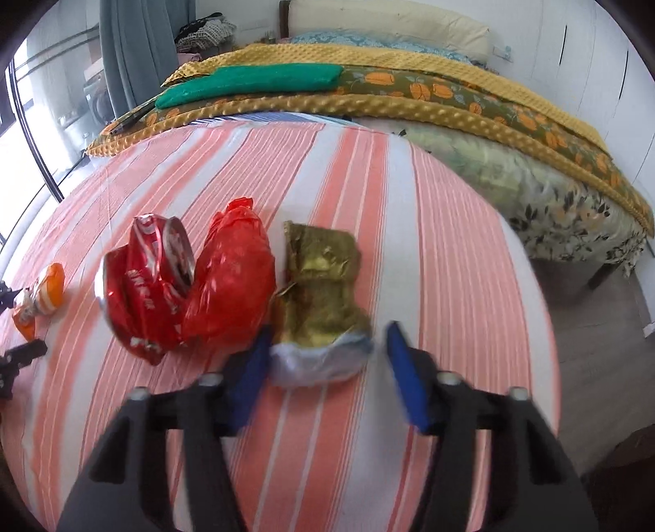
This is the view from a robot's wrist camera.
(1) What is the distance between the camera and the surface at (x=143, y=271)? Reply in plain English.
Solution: It's 0.093 m away.
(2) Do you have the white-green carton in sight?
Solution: Nope.
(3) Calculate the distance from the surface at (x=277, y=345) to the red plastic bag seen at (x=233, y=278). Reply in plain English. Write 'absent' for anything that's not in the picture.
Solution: Estimated: 0.033 m.
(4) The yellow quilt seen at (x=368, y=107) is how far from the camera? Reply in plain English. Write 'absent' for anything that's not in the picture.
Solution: It's 0.335 m away.
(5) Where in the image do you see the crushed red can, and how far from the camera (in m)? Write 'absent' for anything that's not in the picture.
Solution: (x=143, y=282), 0.091 m
